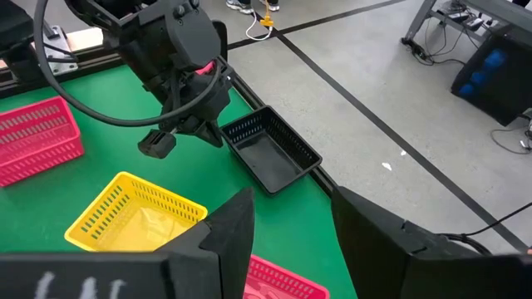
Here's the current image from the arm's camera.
In the wrist camera image, does the black basket seen at (270, 148) need to be moved right or left to be at the yellow basket seen at (137, 215)?
Left
For the gripper to reach the yellow basket seen at (137, 215), is the correct image-space direction down or up?
Down
If the robot picked up the yellow basket seen at (137, 215) and carried it over to the black basket seen at (270, 148), would it move up or down in the image?
Up
